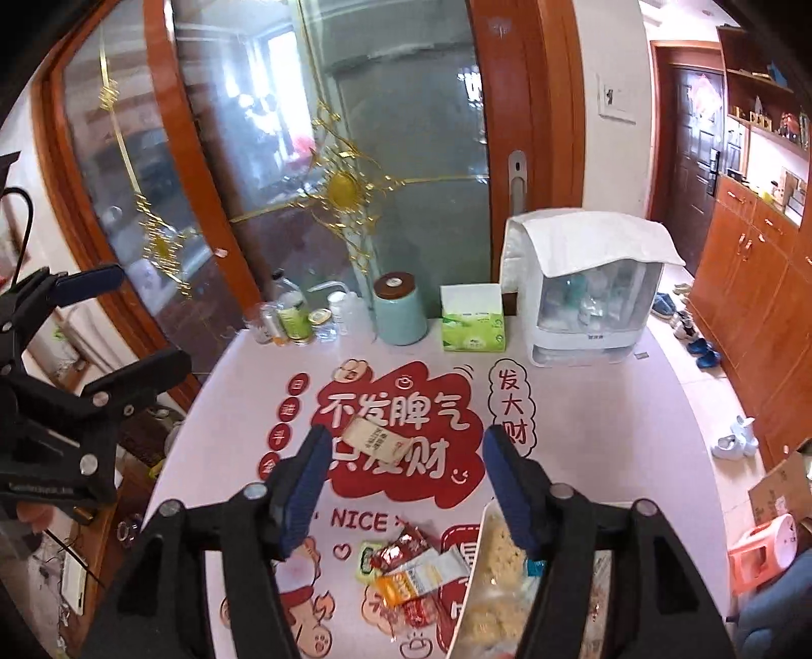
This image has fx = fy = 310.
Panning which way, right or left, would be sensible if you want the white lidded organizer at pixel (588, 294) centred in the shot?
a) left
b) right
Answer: b
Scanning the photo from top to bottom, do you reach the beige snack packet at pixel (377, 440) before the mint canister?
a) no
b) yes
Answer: a
